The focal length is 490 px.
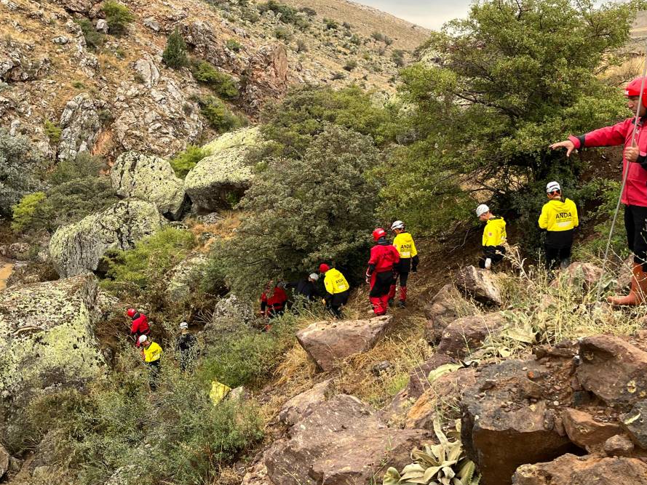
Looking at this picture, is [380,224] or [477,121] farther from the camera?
[380,224]

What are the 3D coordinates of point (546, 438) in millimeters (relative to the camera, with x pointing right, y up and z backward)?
(1121, -988, -2476)

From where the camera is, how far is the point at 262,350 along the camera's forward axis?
7849 millimetres

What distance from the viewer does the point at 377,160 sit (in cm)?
1123

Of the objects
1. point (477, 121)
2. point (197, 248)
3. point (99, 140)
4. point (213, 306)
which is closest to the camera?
point (477, 121)

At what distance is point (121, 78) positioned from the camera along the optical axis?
94.2 feet

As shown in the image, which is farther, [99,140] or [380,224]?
[99,140]

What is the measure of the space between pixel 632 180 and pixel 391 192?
439 cm

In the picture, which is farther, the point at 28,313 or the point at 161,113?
the point at 161,113

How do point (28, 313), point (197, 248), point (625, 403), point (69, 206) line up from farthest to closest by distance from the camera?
point (69, 206)
point (197, 248)
point (28, 313)
point (625, 403)

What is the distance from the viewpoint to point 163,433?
238 inches

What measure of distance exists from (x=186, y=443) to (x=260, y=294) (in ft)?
18.4

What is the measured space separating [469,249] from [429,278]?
97 cm

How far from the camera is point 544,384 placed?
269 centimetres

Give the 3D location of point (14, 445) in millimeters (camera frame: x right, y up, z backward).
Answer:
(-5629, -3702, -9122)

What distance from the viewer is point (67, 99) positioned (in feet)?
86.6

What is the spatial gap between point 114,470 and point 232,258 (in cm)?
517

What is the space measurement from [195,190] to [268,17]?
1333 inches

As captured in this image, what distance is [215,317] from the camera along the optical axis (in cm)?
1109

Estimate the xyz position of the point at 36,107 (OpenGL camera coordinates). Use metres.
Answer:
(-14.91, 7.03, -25.54)

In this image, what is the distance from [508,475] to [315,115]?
55.1ft

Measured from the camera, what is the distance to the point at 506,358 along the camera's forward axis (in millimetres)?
3299

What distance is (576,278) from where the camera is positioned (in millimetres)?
4199
